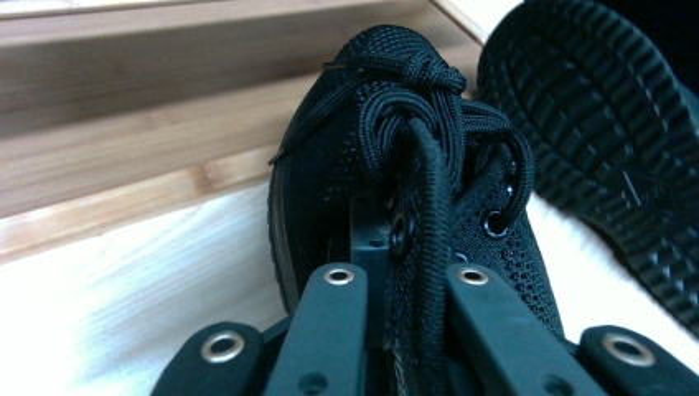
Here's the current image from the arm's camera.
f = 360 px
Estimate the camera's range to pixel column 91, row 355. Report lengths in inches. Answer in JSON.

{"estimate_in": 6.3}

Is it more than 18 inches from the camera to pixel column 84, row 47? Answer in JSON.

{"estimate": false}

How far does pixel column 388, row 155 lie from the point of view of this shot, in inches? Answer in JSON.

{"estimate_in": 4.1}

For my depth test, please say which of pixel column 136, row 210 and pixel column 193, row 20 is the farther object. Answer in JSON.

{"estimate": "pixel column 193, row 20"}

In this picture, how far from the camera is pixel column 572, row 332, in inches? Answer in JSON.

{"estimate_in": 8.1}

